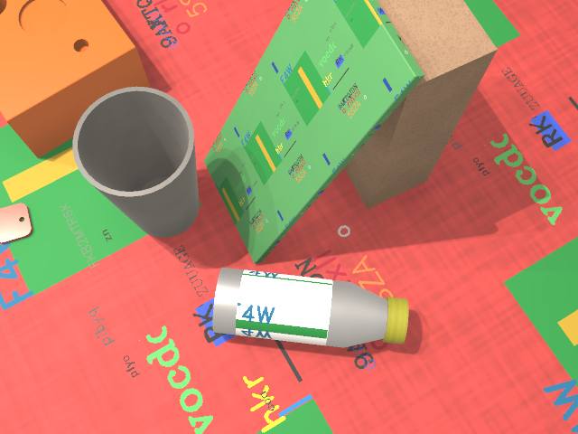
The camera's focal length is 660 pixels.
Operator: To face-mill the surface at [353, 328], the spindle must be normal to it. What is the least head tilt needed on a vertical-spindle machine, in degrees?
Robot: 40
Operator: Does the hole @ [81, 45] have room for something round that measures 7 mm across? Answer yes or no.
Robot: yes
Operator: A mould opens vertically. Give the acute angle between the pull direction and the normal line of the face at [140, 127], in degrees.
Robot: 84
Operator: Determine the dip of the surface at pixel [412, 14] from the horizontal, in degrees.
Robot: 0
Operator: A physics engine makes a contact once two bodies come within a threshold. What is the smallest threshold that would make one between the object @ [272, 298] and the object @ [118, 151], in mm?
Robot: 43
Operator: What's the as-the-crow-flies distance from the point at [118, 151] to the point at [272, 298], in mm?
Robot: 140
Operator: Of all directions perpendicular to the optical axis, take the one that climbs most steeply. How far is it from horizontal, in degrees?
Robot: 19
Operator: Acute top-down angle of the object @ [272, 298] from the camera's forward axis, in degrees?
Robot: 85
